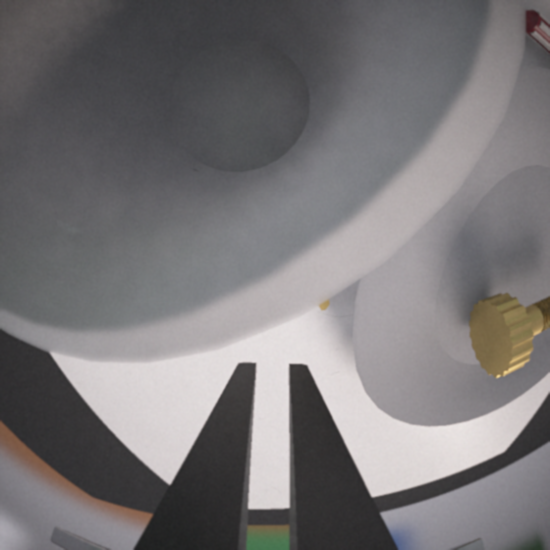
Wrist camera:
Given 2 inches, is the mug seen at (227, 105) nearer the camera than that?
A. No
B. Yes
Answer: A
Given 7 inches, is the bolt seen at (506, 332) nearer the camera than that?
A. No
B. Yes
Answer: B
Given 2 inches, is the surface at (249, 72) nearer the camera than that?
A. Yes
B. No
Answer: B
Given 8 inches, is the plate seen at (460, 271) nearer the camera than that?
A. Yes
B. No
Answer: A
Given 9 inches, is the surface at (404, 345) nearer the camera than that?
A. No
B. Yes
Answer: B
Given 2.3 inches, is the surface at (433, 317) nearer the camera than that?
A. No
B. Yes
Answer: A
